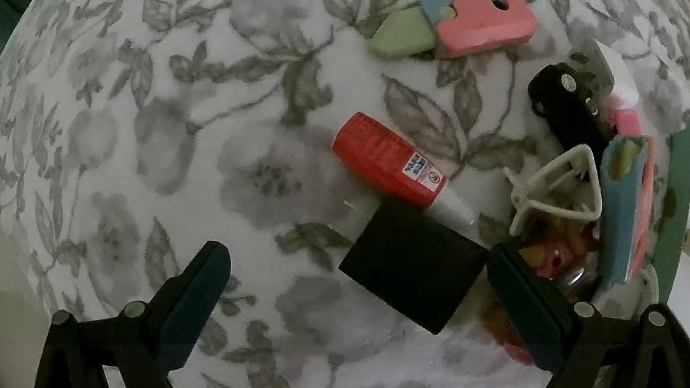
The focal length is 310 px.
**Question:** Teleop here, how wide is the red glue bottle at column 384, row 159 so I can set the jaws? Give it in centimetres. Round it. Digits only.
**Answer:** 2

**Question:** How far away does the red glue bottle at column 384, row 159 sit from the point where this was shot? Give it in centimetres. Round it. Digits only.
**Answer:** 13

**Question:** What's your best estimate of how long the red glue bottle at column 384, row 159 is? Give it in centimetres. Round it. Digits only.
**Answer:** 8

